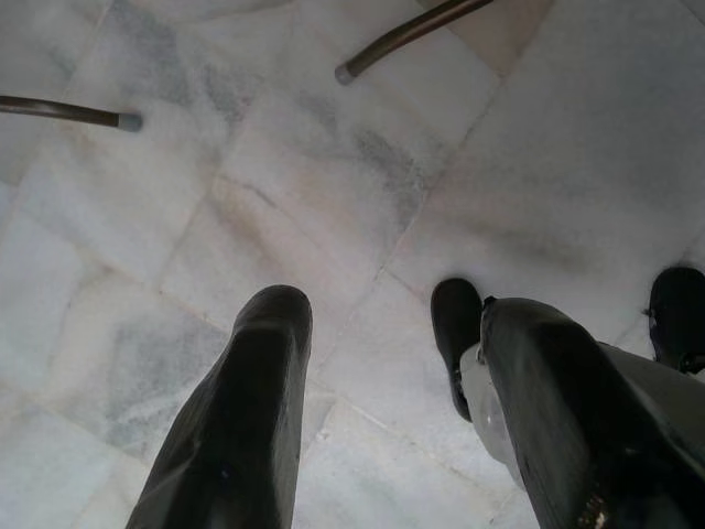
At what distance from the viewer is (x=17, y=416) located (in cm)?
72.8

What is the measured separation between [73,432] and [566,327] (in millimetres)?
848

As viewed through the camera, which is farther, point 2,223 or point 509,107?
point 2,223

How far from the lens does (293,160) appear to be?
25.61 inches

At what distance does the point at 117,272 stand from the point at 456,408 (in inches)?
21.66

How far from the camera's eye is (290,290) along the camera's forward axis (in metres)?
0.097

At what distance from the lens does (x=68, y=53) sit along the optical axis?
0.685 meters

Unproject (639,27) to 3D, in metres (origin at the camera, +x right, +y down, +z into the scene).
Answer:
(0.372, -0.311, 0.589)

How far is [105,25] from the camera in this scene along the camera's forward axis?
675mm

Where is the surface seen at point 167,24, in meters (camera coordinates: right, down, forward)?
(-0.280, -0.354, 0.663)

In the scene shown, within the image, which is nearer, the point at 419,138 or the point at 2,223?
the point at 419,138

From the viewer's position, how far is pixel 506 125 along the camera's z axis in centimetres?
61.3

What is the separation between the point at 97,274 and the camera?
698 mm

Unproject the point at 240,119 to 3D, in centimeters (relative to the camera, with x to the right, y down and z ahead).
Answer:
(-17.0, -21.0, 65.7)

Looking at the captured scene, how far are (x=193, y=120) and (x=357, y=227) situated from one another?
0.293m

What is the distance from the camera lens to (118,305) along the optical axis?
69.6 centimetres

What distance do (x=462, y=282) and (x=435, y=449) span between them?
24.5cm

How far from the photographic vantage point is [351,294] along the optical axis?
0.650 metres

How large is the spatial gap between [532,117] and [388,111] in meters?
0.196

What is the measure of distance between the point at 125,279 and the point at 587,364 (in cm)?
73.8
